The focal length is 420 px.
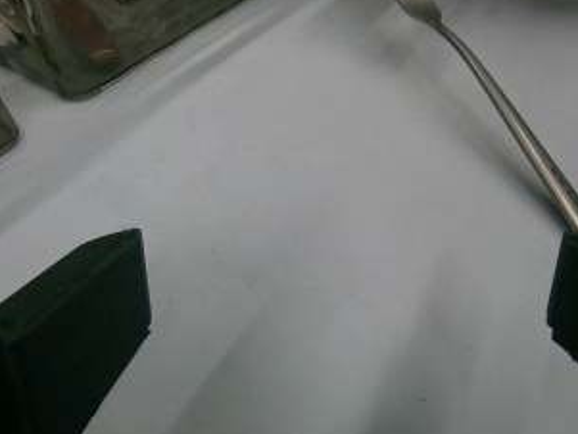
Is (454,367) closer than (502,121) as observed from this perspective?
Yes

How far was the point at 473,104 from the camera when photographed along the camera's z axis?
209mm

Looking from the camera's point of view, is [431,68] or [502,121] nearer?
[502,121]

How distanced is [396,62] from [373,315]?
154mm

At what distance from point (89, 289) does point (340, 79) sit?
0.179m

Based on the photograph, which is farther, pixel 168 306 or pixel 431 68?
pixel 431 68

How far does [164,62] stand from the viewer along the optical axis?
0.706 ft

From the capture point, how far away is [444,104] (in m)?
0.207

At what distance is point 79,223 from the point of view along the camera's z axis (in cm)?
15.1

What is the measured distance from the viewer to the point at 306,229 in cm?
15.4

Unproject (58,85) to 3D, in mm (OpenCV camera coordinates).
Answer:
(-101, -58, 188)

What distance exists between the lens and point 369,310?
135 mm

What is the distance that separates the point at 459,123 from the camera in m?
0.198

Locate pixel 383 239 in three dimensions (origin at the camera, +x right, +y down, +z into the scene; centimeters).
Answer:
(3.5, 0.8, 15.3)

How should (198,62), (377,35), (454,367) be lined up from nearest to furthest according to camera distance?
(454,367) → (198,62) → (377,35)

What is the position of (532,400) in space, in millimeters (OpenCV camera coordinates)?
(72, 54, 118)

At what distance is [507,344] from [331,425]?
0.205 feet

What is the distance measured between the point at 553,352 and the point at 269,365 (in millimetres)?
90

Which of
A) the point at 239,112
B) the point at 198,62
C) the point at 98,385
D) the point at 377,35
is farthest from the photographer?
the point at 377,35

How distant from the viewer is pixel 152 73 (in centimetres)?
20.8

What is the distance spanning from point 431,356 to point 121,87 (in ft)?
0.581

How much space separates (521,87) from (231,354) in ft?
0.679

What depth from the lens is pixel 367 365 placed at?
124 millimetres
